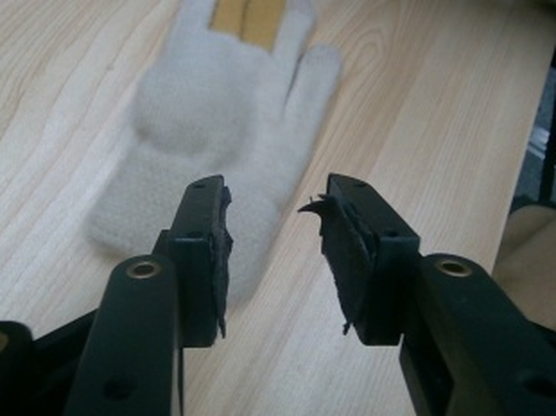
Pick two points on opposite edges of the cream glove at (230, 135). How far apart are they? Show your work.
Actual span ≈ 9.1 cm
Edge pixels: (134, 97), (305, 166)
Span in the image = √((305 − 134)² + (166 − 97)²) = 184 px
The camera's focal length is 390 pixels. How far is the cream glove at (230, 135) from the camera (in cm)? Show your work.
Depth = focal length × actual span / span in the image = 390 × 9.1 / 184 = 19.3 cm
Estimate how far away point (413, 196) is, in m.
0.214
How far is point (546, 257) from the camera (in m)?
0.224
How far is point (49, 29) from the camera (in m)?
0.211
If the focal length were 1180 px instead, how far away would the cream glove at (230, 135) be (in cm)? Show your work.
Depth = focal length × actual span / span in the image = 1180 × 9.1 / 184 = 58.4 cm
